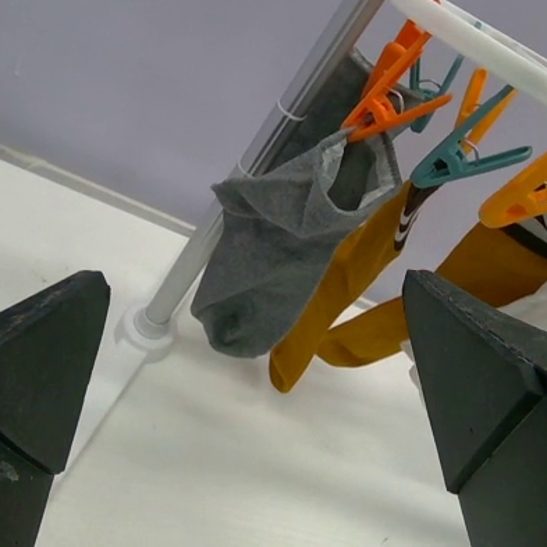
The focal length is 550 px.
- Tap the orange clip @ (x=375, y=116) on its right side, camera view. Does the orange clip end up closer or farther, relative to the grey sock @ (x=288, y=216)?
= closer
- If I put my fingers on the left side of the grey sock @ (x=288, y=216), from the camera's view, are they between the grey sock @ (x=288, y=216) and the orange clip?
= no
